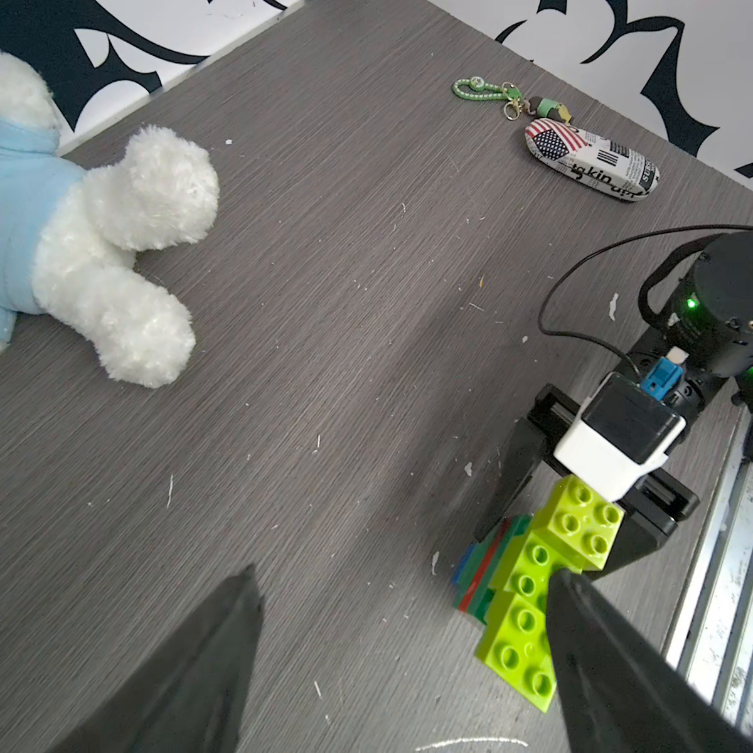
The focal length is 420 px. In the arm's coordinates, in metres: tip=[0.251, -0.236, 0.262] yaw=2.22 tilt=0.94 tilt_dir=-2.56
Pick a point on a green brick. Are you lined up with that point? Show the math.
Green brick: at (578, 521)
Where the gripper would land if lowered straight down: (365, 591)
Gap right in the picture ≈ 0.104 m
Gap up in the picture ≈ 0.031 m
Picture right, in the arm's axes = (cos(yaw), sin(yaw)) = (cos(2.22), sin(2.22)) = (-0.605, 0.797)
Picture up, in the arm's axes = (-sin(yaw), cos(yaw)) = (-0.797, -0.605)
Move = gap right × picture right + gap up × picture up = 0.104 × (-0.605, 0.797) + 0.031 × (-0.797, -0.605) = (-0.088, 0.064) m
New position = tip + move = (0.251, -0.236) + (-0.088, 0.064) = (0.163, -0.172) m
Length of the move = √((-0.088)² + 0.064²) = 0.109 m
Lined up (within 0.02 m)? 0.109 ≥ 0.02, so no
